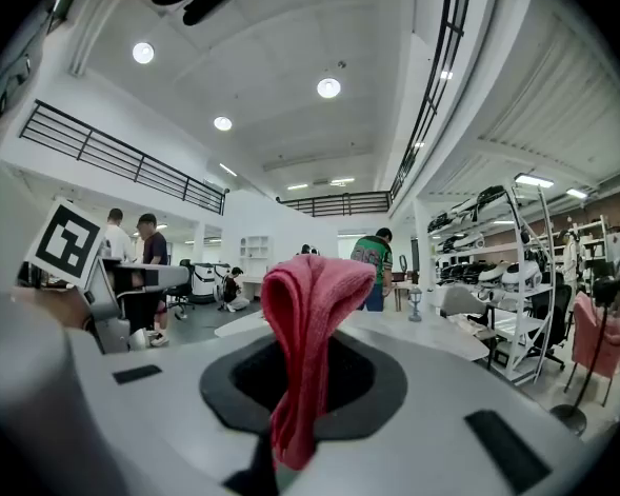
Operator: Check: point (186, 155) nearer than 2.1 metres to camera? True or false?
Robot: false
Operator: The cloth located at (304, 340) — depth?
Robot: roughly 0.08 metres
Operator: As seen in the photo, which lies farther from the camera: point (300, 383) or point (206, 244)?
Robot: point (206, 244)
